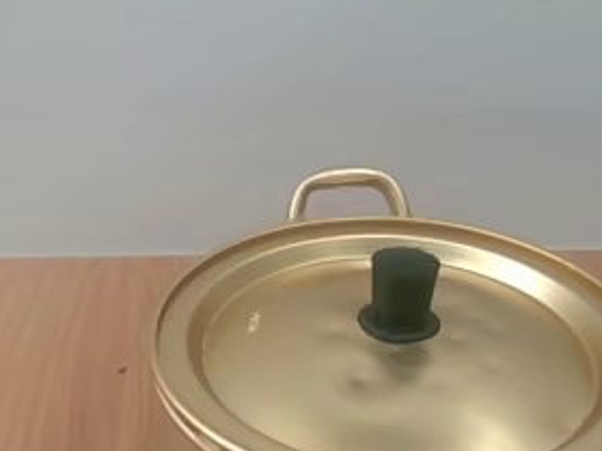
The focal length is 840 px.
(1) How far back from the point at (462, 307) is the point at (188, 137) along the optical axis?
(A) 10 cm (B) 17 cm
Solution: (B) 17 cm
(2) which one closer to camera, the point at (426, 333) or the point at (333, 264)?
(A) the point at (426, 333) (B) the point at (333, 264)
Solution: (A) the point at (426, 333)
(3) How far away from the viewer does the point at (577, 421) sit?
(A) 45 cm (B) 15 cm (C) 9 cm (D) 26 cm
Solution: (D) 26 cm
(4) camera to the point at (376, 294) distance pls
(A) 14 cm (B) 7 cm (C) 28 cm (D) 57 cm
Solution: (C) 28 cm
